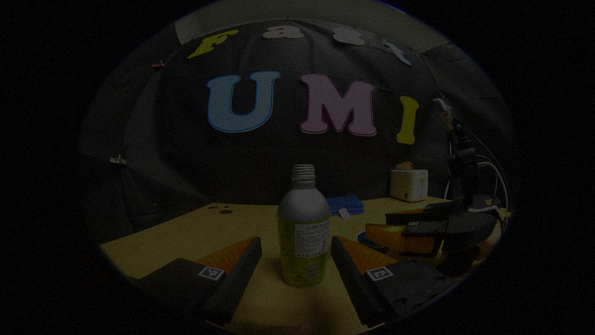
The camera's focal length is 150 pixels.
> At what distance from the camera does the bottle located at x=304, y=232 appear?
Approx. 13.4 cm.
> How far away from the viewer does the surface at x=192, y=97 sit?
Approx. 44.0 cm.
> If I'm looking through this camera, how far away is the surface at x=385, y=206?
Approx. 50.4 cm.
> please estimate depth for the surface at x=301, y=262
Approx. 13.6 cm.
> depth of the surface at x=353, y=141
Approx. 56.7 cm.
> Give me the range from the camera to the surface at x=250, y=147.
Approx. 52.6 cm.
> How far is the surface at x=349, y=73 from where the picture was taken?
Approx. 50.2 cm.
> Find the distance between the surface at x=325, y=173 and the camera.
Approx. 58.2 cm.
